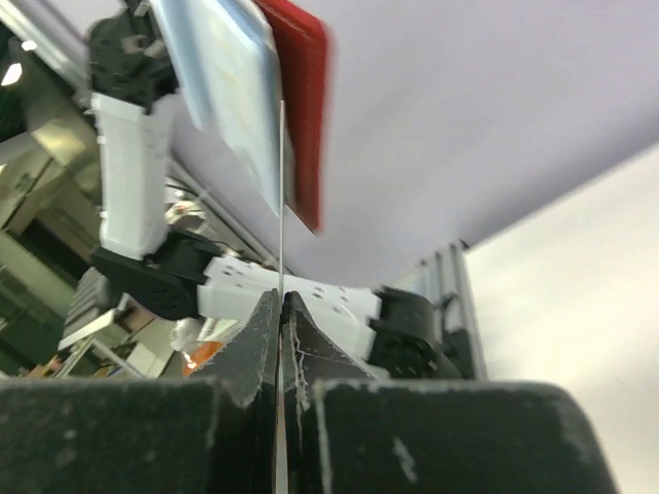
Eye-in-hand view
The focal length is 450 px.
### Camera distance of the point at [6, 285]?
Options: 792.7cm | 399.4cm
399.4cm

### Please tell me the depth of the point at [8, 102] as seen from the camera.
Options: 363.3cm | 198.1cm | 58.9cm | 108.1cm
363.3cm

### i need the depth for the point at [393, 69]
Options: 364.3cm | 115.2cm | 204.9cm | 64.8cm
64.8cm

